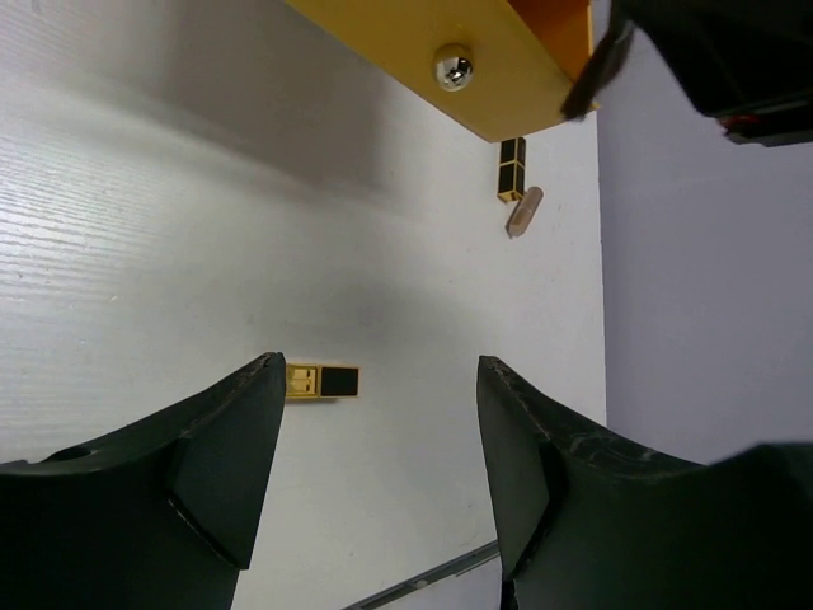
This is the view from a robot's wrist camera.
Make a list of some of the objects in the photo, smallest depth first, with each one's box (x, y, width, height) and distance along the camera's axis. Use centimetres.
1. yellow wooden drawer: [287, 0, 305, 141], 26.1 cm
2. black and yellow block: [286, 363, 73, 36], 32.0 cm
3. black and yellow block: [497, 137, 29, 66], 55.9 cm
4. brown capsule-shaped object: [506, 187, 38, 51], 58.1 cm

